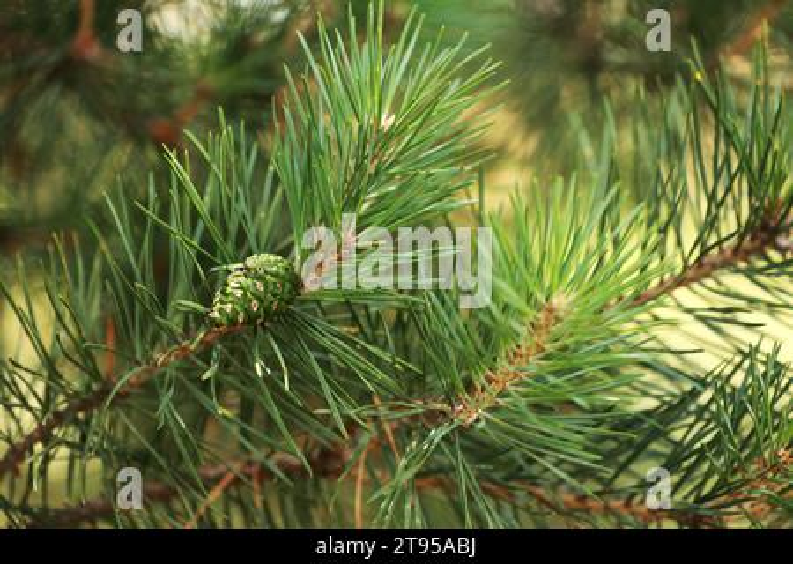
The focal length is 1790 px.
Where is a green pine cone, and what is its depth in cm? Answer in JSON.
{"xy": [256, 291], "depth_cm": 64.8}
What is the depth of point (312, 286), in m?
0.653
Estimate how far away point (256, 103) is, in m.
0.905
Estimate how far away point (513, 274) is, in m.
0.639
